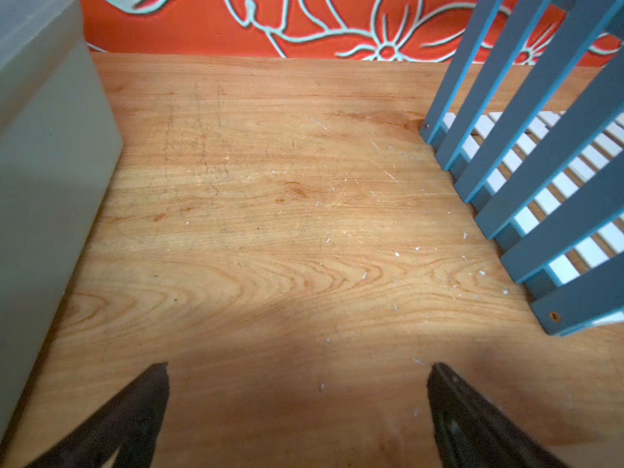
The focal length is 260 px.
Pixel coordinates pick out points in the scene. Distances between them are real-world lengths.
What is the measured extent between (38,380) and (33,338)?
0.023 m

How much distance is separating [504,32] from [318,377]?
0.815 feet

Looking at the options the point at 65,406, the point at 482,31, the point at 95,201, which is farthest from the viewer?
the point at 482,31

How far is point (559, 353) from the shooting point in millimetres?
178

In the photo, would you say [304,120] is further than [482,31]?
Yes

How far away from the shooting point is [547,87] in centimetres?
16.3

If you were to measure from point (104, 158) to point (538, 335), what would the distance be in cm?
32.7

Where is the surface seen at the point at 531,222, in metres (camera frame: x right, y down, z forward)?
(0.163, -0.008, 0.207)

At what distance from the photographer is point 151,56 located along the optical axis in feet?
1.079

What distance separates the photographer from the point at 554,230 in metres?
0.168

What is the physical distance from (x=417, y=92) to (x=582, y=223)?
0.258 meters

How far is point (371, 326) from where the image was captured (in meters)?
0.172

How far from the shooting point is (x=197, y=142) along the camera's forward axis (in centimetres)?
24.9

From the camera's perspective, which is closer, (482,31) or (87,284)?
(87,284)

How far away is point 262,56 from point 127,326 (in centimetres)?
38.0

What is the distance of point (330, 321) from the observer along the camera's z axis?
171mm

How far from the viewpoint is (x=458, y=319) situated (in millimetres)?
182

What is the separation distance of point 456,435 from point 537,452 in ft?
0.064

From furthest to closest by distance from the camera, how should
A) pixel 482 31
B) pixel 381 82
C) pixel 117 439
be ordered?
pixel 381 82 > pixel 482 31 > pixel 117 439

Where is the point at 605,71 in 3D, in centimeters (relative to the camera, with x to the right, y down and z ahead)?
(14.3, -7.5, 13.5)

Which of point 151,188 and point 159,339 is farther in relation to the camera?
point 151,188

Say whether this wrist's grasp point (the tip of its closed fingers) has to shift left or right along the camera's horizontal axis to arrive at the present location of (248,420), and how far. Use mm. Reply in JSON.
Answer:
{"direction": "left", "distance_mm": 27}

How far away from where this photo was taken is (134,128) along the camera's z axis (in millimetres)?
248

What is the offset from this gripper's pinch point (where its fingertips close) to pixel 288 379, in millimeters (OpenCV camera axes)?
(-8, 29, 54)

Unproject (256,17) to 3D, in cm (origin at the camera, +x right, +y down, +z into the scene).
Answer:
(-7.6, -27.6, 34.5)

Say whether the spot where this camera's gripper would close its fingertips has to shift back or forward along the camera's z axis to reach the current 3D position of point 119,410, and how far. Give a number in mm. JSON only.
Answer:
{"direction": "back", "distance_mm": 26}

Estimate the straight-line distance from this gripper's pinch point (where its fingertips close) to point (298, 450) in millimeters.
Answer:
66
